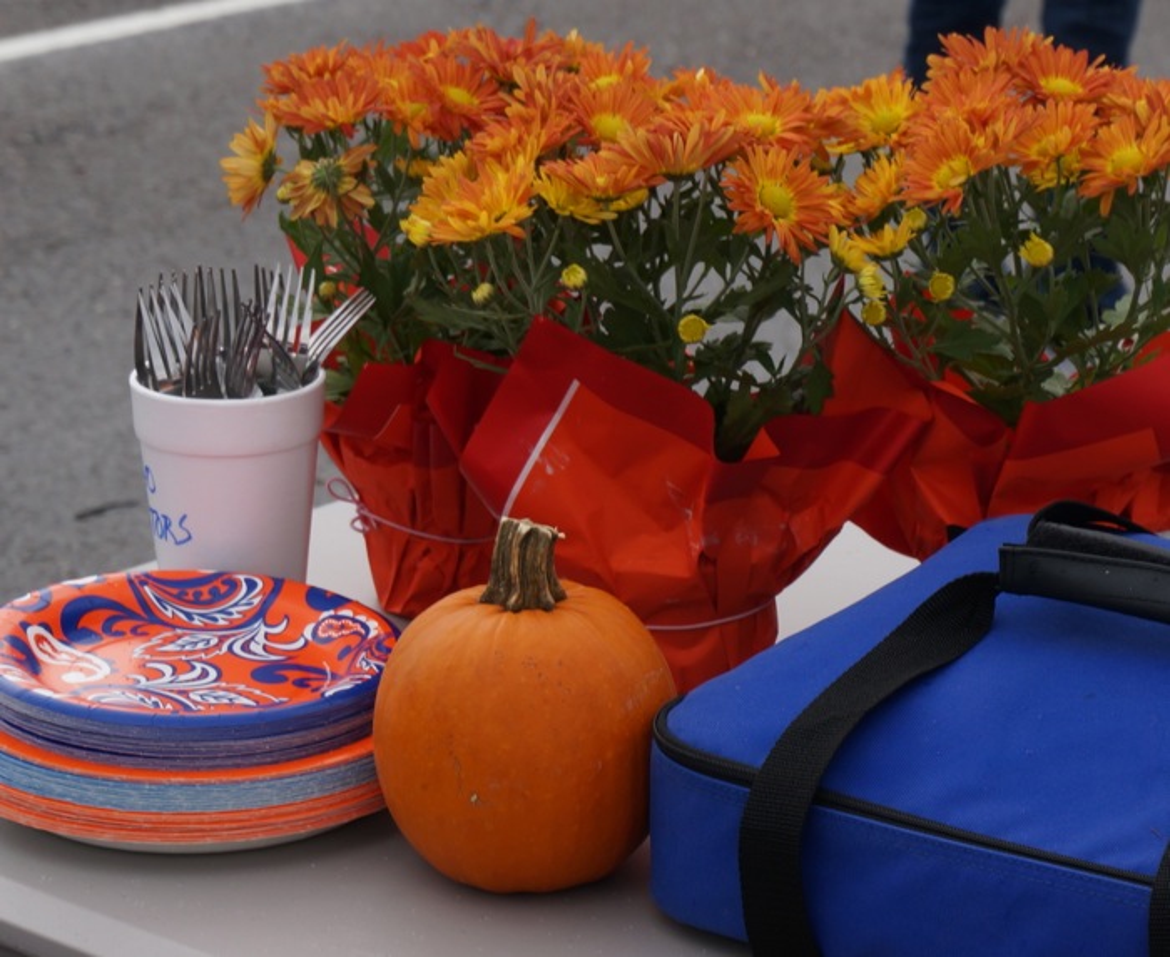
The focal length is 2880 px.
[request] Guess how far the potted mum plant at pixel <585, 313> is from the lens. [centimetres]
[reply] Roughly 145.3 centimetres.
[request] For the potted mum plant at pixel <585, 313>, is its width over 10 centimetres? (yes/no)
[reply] Yes.
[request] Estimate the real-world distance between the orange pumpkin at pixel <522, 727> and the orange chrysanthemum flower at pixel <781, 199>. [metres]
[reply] approx 0.277 metres
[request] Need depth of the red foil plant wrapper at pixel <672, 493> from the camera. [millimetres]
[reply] Its depth is about 1389 millimetres.
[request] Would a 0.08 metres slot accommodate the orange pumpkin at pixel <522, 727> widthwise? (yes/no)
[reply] No.
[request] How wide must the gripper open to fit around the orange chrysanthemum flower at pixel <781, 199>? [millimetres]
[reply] Best guess: 56 millimetres.
